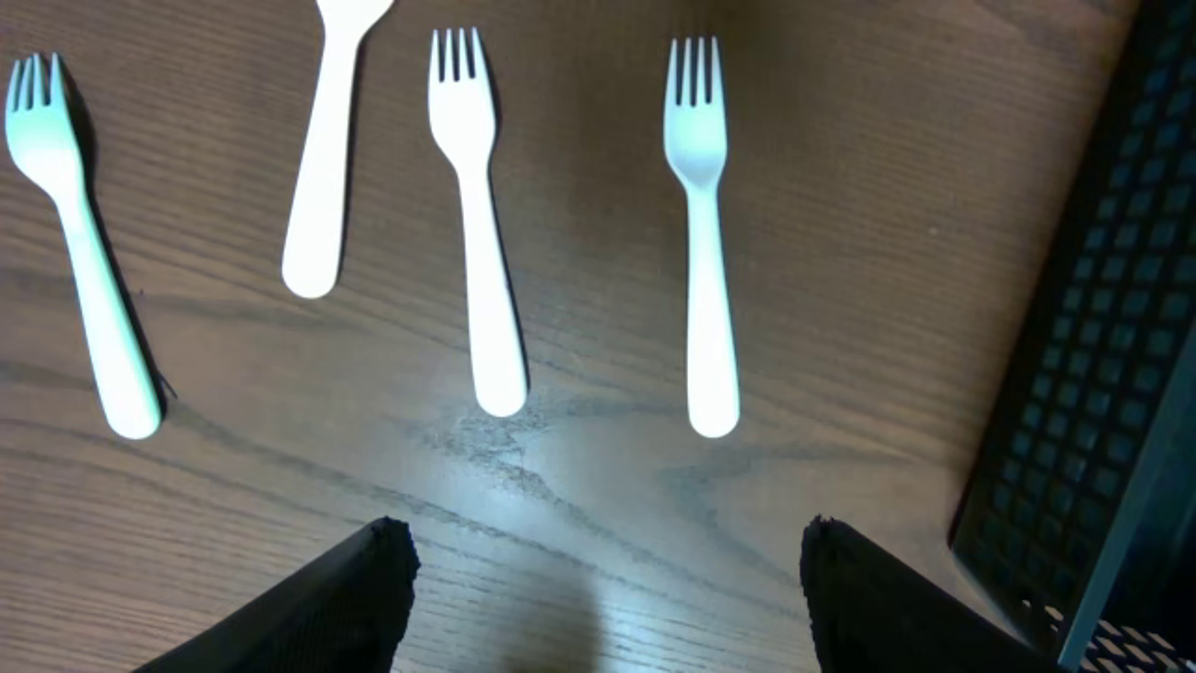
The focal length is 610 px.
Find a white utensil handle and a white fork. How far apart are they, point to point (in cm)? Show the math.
White utensil handle: at (712, 376), depth ≈ 26.1 cm
White fork: at (696, 114), depth ≈ 24.4 cm
Offset in the image plane ≈ 10.7 cm
Depth offset = 26.1 − 24.4 = 1.7 cm
Total distance = √(offset in the image plane² + depth offset²) = √(10.7² + 1.7²) = 10.8 cm
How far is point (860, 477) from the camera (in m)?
0.27
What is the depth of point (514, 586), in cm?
27.6
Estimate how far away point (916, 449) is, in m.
0.27
